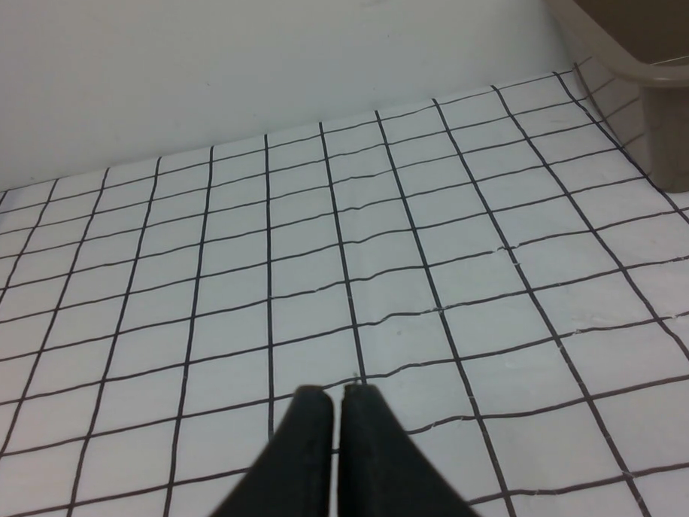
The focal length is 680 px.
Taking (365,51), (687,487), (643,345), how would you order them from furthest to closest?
(365,51)
(643,345)
(687,487)

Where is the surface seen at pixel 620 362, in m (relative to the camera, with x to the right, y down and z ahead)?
(0.123, 0.046, 0.309)

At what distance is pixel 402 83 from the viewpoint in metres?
0.56

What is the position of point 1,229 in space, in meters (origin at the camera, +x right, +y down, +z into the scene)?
(-0.272, -0.023, 0.532)

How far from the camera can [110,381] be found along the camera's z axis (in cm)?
36.6

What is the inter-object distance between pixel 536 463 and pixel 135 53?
425 mm

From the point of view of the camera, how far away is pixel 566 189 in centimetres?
42.4

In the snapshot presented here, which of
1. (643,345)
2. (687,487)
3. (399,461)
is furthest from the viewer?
(643,345)

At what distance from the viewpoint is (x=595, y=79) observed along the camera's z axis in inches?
18.24

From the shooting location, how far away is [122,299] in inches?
16.72

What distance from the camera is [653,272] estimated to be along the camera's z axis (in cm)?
35.1

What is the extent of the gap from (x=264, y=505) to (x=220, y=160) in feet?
1.63

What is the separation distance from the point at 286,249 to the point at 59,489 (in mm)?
191

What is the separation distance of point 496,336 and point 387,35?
0.29 m

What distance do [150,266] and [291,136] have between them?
0.581 feet

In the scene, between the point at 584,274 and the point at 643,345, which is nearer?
the point at 643,345

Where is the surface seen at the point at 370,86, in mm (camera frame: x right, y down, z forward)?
(21, -141, 558)

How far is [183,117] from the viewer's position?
0.56m

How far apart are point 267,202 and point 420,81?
172mm

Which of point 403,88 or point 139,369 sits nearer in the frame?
point 139,369

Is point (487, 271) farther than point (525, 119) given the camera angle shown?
No

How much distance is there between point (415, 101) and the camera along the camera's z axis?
22.29 inches

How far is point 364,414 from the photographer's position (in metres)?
0.10
